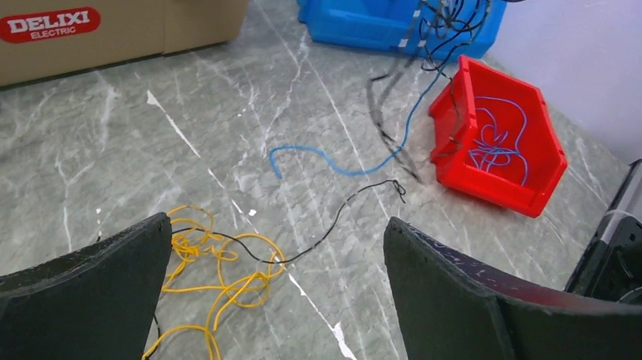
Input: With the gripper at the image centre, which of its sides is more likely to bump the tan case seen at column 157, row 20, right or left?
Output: Left
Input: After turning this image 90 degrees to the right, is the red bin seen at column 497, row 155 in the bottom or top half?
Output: Bottom
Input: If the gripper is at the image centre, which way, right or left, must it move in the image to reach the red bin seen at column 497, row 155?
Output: Right
